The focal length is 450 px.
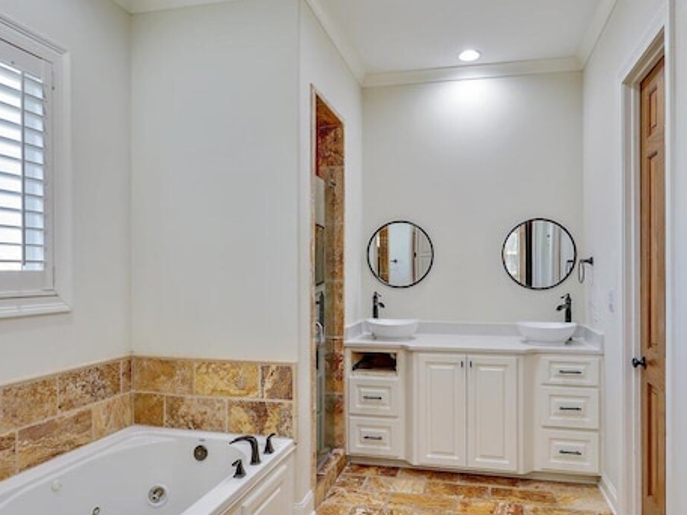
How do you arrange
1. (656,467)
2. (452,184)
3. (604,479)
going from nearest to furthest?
(656,467) → (604,479) → (452,184)

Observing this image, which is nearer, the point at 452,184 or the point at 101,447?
the point at 101,447

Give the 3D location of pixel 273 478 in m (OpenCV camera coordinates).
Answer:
(-0.34, 1.09, 2.20)

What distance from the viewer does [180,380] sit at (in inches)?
104

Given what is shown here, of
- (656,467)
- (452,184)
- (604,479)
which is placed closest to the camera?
(656,467)

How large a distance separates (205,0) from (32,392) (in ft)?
7.20

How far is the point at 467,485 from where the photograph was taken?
9.27 feet

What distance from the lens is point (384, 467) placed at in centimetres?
317

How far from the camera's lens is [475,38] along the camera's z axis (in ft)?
10.1

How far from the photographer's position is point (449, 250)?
359 centimetres

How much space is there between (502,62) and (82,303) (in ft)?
10.6

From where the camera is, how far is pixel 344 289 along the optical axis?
324cm

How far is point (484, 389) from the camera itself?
2.88 m

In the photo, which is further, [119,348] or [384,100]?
[384,100]

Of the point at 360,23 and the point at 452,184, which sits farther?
the point at 452,184

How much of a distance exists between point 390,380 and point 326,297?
74cm

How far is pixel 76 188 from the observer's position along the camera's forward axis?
2.44 metres

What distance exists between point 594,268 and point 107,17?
3.31 m

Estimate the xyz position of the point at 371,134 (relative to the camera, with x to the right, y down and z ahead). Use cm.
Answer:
(25, -101, 380)

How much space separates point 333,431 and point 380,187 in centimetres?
196

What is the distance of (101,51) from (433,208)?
2.36m

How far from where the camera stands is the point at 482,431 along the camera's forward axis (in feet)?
9.43

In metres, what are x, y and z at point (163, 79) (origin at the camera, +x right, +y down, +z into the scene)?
(-1.01, -1.01, 2.77)
